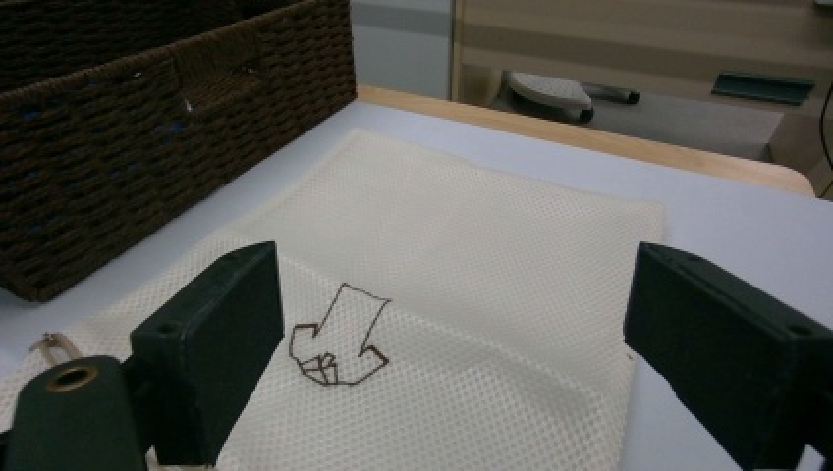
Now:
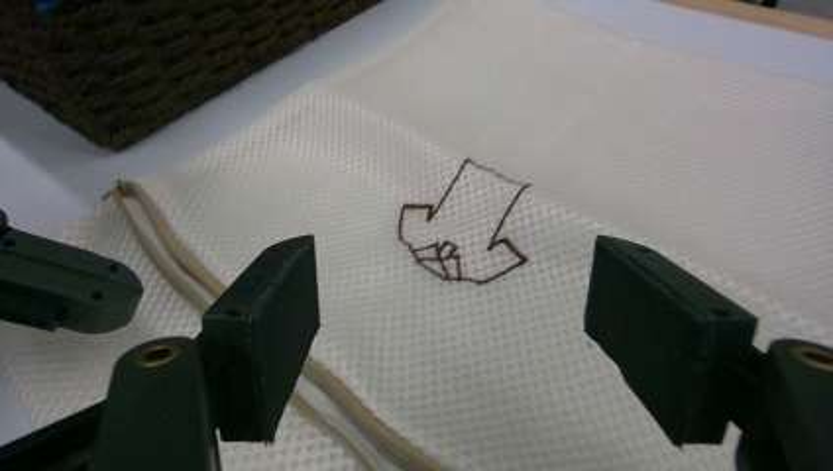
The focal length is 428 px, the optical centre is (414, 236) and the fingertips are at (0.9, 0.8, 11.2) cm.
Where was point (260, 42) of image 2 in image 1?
[177, 194]
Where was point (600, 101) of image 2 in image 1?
[451, 222]
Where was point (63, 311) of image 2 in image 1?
out of view
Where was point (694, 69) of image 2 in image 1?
[522, 191]
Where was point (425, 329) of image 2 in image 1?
[307, 429]
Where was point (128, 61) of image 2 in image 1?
[58, 229]
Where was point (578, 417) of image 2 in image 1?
out of view
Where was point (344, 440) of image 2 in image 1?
out of view
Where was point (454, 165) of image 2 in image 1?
[334, 289]
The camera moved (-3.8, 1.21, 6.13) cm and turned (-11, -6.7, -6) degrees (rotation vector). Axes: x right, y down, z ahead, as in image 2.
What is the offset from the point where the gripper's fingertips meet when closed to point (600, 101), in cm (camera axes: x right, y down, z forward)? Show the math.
In image 1: (451, 222)
Lens distortion: small
Without the rotation = (451, 222) rotated by (11, 6.7, 6) degrees = (510, 144)
Disparity in x = 510 - 600 = -90 px
Pixels from centre = 510 - 414 = 96 px
Depth = (focal length * move right - pixels from centre * move ahead) / disparity = (428 * (-3.8) - 96 * 6.13) / (-90) = (-1626.4 - 588.48) / (-90) = -2214.88 / (-90) = 24.6 cm
Right of the camera = (x - centre x) * depth / focal length = (600 - 414) * 24.6 / 428 = 10.7 cm
Down from the camera = (y - centre y) * depth / focal length = (101 - 236) * 24.6 / 428 = -7.8 cm
Offset = (right, down, depth) - fingertips = (10.7, -7.8, 24.6) - (0.9, 0.8, 11.2) = (9.8, -8.6, 13.4) cm
If I closed now, would that point be between the fingertips? no
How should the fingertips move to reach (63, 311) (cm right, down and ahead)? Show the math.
In image 1: out of view, so can't triangulate
Estimated depth: about 12.8 cm
Right of the camera = (x - centre x) * depth / focal length = (63 - 414) * 12.8 / 428 = -10.5 cm
Down from the camera = (y - centre y) * depth / focal length = (311 - 236) * 12.8 / 428 = 2.2 cm
Offset = (right, down, depth) - fingertips = (-10.5, 2.2, 12.8) - (0.9, 0.8, 11.2) = (-11.4, 1.4, 1.6) cm
If I closed now, would that point be between the fingertips? no
